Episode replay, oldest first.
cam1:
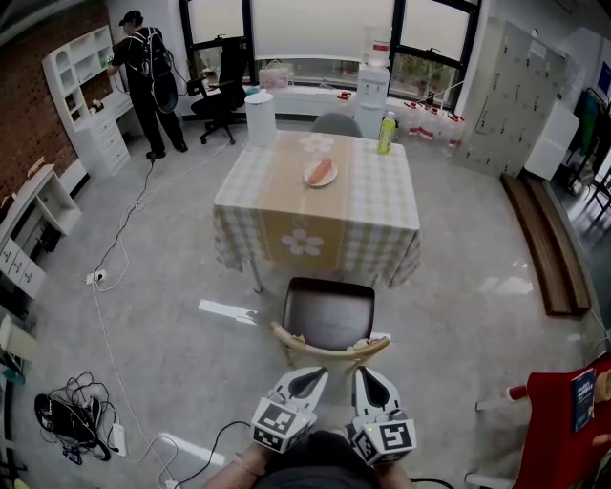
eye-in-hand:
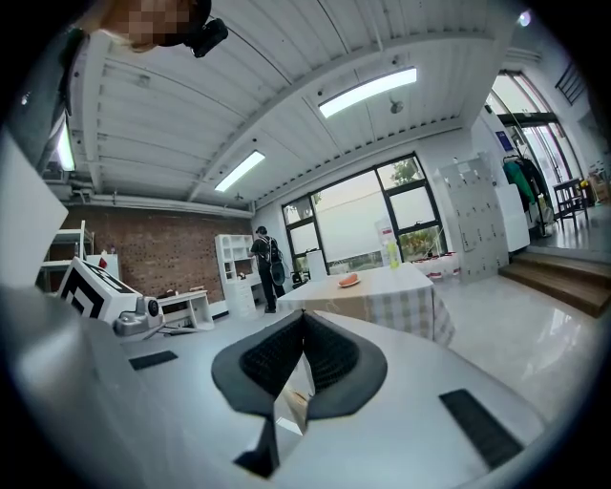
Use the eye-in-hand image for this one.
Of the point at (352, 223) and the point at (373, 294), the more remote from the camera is the point at (352, 223).
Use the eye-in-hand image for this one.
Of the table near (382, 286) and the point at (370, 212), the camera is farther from the point at (370, 212).
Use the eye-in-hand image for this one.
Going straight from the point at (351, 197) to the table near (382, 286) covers 2.86m.
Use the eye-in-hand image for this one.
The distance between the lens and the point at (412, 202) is 2.49m.
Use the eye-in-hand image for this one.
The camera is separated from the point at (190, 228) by 2.80m.
